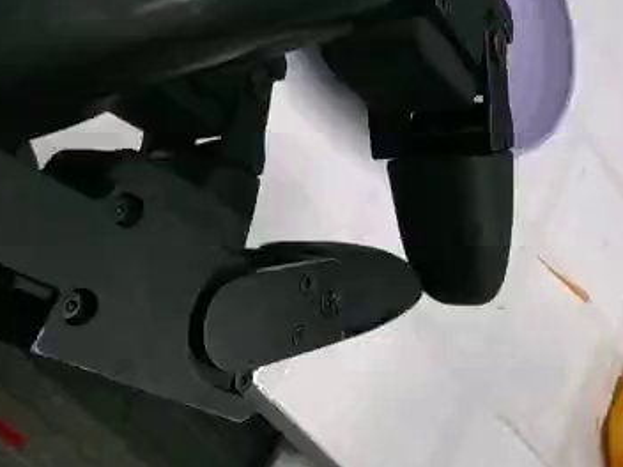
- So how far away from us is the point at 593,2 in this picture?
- 44 cm
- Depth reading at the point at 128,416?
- 92 cm
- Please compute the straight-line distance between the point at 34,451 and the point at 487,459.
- 68 cm
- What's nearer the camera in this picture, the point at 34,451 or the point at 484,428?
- The point at 484,428
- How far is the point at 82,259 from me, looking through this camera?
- 8 cm
